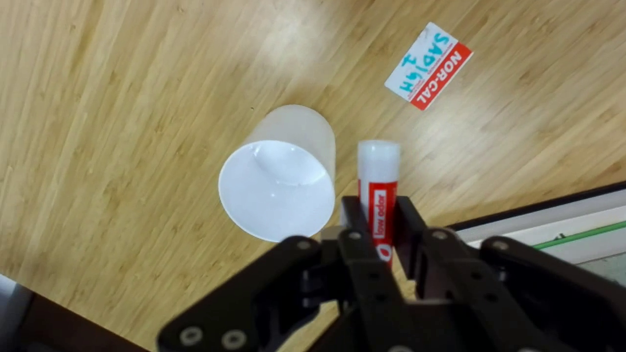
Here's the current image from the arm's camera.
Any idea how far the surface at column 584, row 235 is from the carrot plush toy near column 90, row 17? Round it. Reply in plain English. I'd need a view that shows the carrot plush toy, and this one doesn't.
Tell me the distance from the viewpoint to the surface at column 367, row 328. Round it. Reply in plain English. Depth: 3 in.
